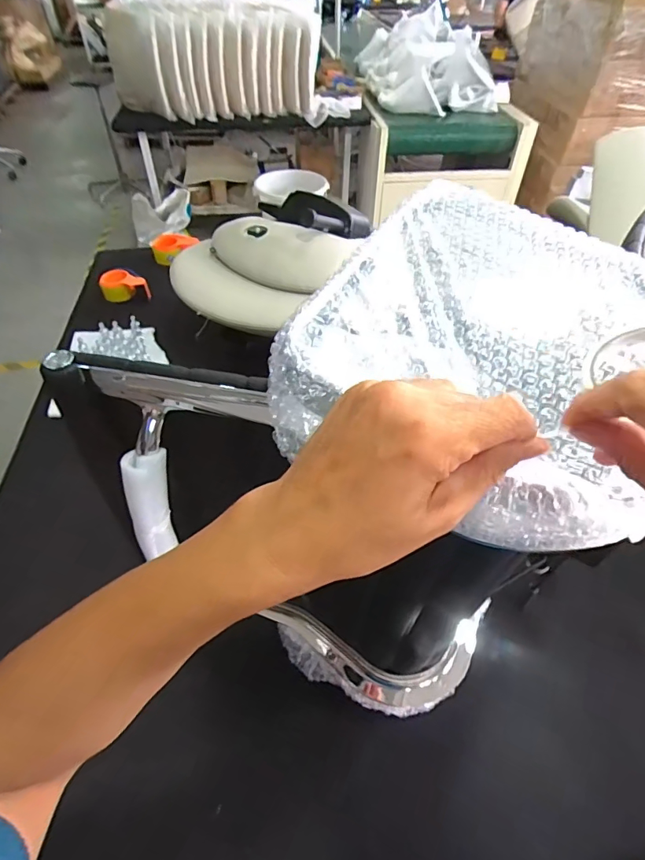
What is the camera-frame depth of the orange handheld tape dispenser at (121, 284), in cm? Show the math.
Opposite edges: (98, 286), (148, 286)
Real size across the view ≈ 14.6 cm
Apparent size = 148 − 98 = 50 px
Focal length ≈ 460 px
Depth = focal length × real size / apparent size = 460 × 14.6 / 50 = 134.3 cm
